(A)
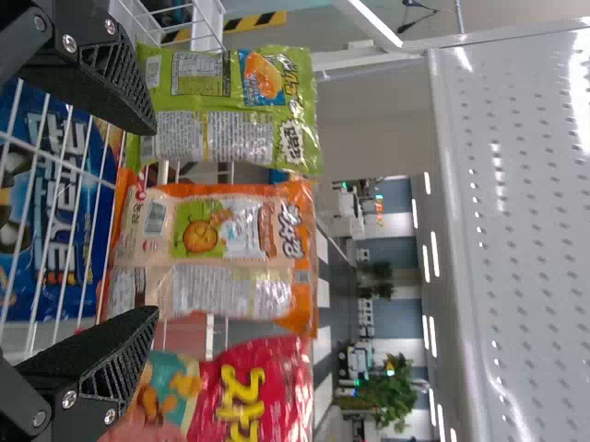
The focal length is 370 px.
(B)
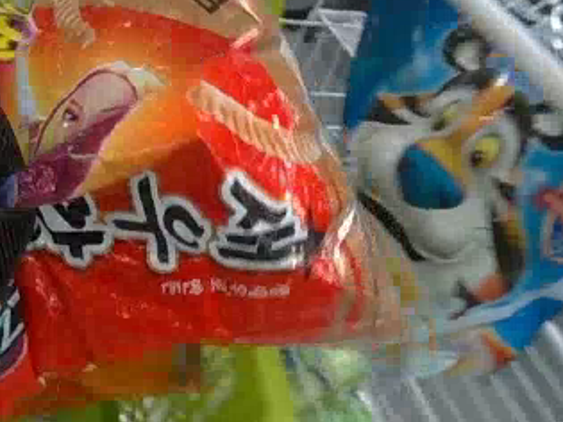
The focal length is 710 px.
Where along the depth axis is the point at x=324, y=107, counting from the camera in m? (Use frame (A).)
About 1.699 m from the camera.
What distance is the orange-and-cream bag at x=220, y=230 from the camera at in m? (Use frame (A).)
0.361 m, roughly.
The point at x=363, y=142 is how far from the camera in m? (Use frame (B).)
The point at x=363, y=142 sits about 0.502 m away.
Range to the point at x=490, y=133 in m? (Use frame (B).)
Close to 0.435 m.
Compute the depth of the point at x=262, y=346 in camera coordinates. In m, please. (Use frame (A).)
I'd say 0.361 m.
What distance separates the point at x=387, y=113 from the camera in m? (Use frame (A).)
Estimated at 1.612 m.
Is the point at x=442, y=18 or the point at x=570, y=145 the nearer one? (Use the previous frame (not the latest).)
The point at x=570, y=145 is closest.
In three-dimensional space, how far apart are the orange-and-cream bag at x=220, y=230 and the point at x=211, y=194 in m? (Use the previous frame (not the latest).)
Approximately 0.049 m.
